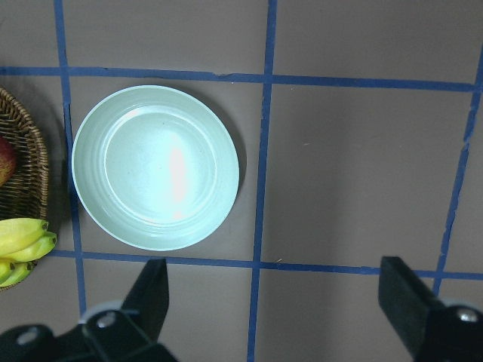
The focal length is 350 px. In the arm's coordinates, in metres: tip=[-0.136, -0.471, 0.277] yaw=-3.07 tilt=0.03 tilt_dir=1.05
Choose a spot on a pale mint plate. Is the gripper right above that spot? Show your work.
Pale mint plate: at (156, 173)
Where the gripper would land: (266, 159)
Offset right in the image ≈ -0.133 m
Offset up in the image ≈ -0.014 m
Image right, in the arm's axes = (cos(yaw), sin(yaw)) = (cos(-3.07), sin(-3.07)) = (-0.997, -0.072)
Image up, in the arm's axes = (-sin(yaw), cos(yaw)) = (0.072, -0.997)
Move = offset right × image right + offset up × image up = -0.133 × (-0.997, -0.072) + (-0.014) × (0.072, -0.997) = (0.132, 0.024) m
Goal = tip + move = (-0.136, -0.471) + (0.132, 0.024) = (-0.004, -0.447) m
Length of the move = √(0.132² + 0.024²) = 0.134 m
Lined up (within 0.02 m)? 0.134 ≥ 0.02, so no
